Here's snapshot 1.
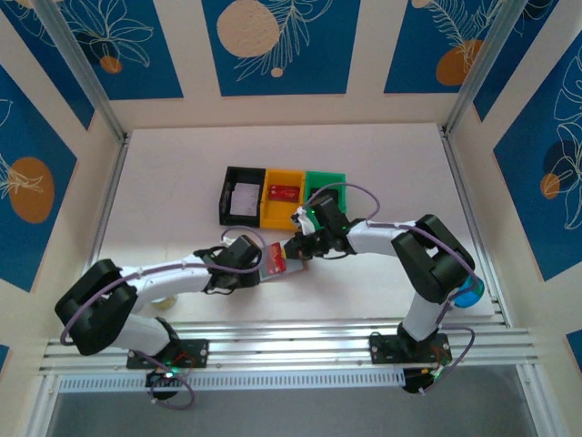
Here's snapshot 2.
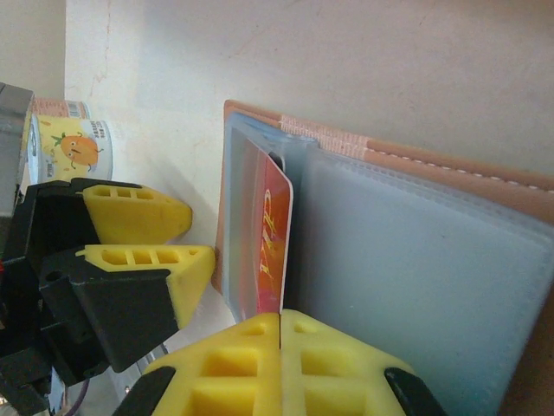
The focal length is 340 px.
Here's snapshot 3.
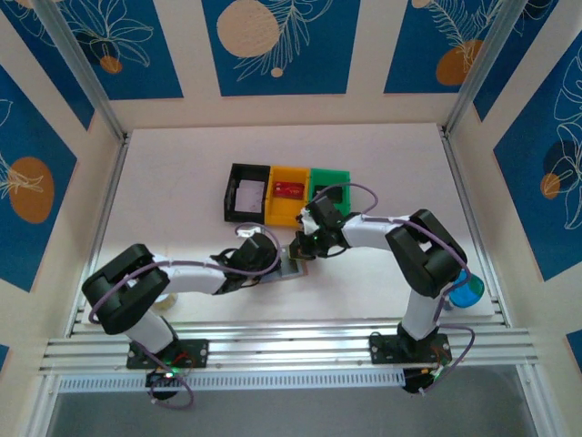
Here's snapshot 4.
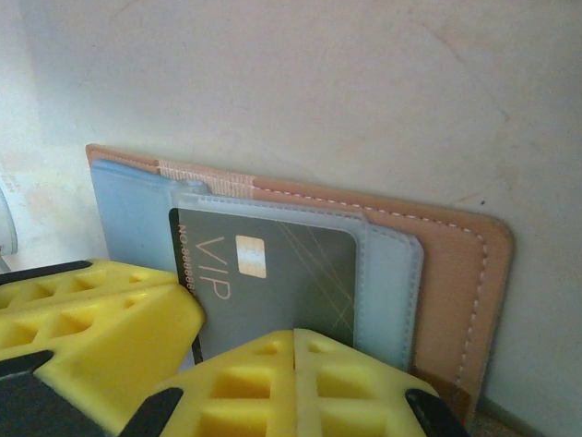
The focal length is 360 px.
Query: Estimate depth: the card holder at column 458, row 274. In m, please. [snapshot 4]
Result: 0.069
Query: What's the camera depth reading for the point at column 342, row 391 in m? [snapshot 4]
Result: 0.074
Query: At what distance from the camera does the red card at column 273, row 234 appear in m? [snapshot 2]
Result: 0.124
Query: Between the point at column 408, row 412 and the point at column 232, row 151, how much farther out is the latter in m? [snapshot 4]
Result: 0.046
